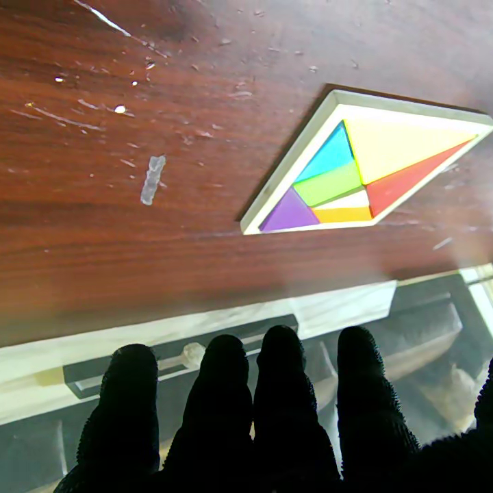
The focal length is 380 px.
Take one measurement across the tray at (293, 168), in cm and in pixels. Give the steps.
Real size ≈ 18.1 cm
Edge pixels: (253, 234), (422, 101)
Size in pixels = √((422 - 253)² + (234 - 101)²) = 215 px
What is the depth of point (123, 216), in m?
0.276
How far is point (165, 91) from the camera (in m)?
0.184
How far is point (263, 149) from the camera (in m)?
0.252
